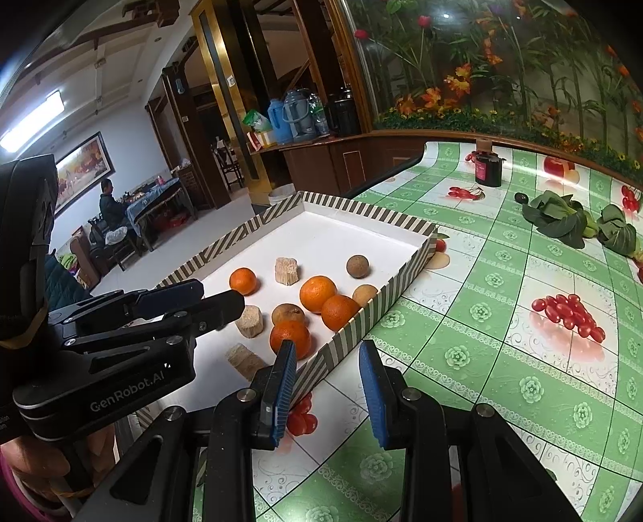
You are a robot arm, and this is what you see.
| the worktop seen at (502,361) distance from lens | 5.8 in |
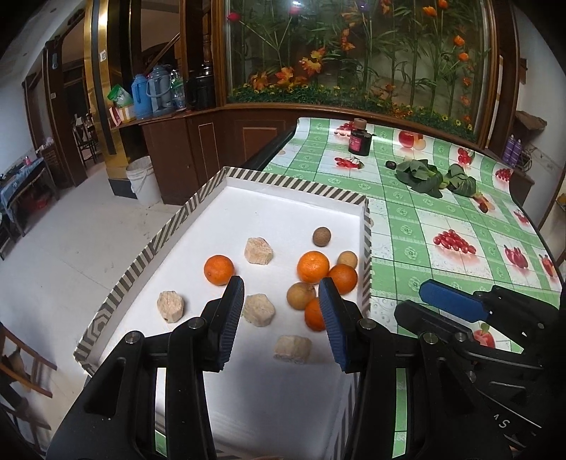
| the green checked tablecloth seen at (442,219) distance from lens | 12.4 in |
